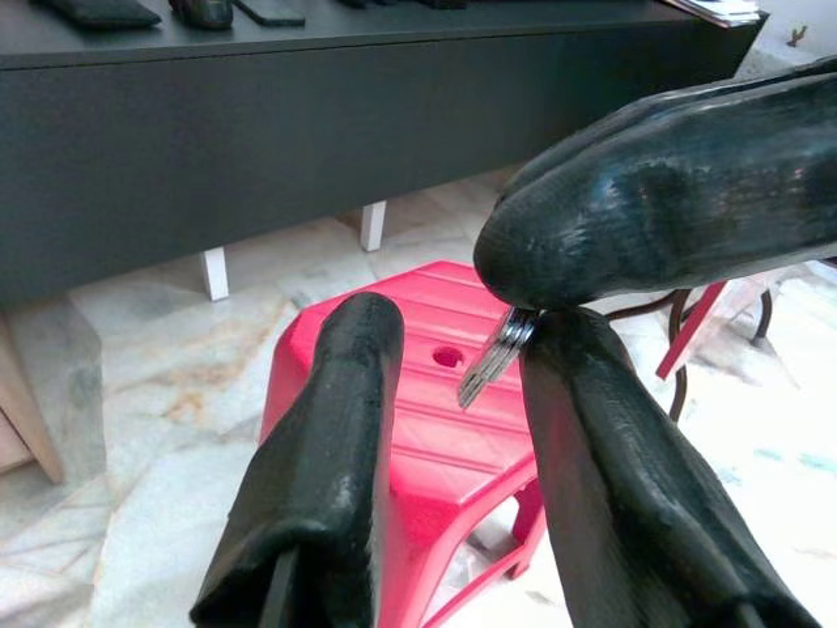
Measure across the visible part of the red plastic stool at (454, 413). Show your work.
Actual span ~ 43.9 cm
Edge pixels: (448, 263), (463, 603)
Span in pixels = sqrt((463 - 448)**2 + (603 - 263)**2) = 340 px
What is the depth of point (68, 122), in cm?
64.9
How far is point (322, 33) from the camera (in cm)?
80.6
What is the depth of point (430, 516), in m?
0.422
